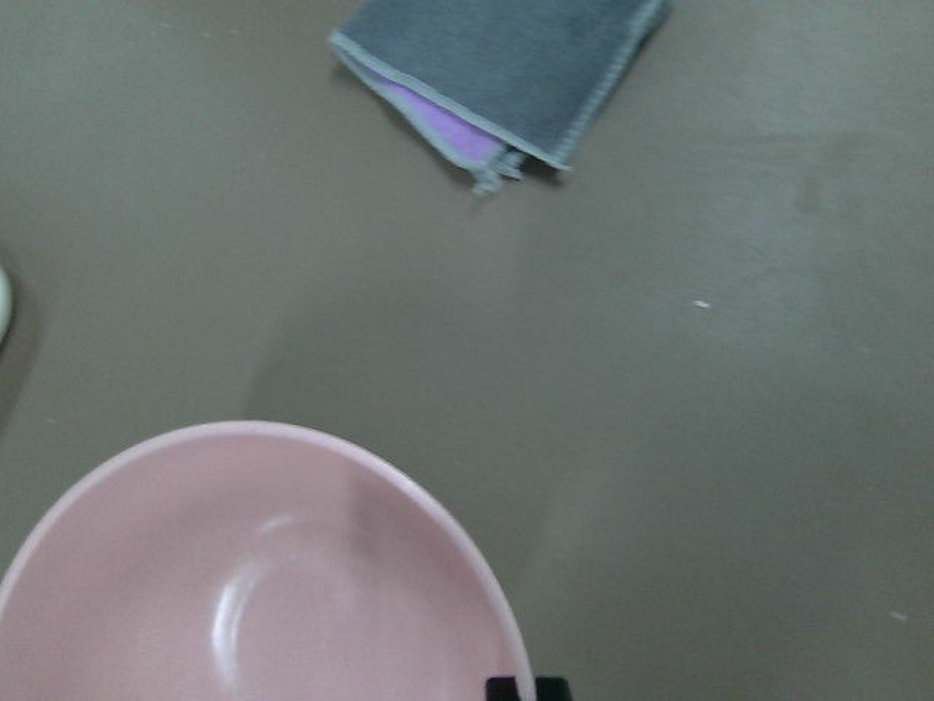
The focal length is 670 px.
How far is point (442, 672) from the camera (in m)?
0.208
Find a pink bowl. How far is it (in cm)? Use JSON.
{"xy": [248, 561], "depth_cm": 21.9}
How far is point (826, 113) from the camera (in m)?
0.289
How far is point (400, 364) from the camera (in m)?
0.297
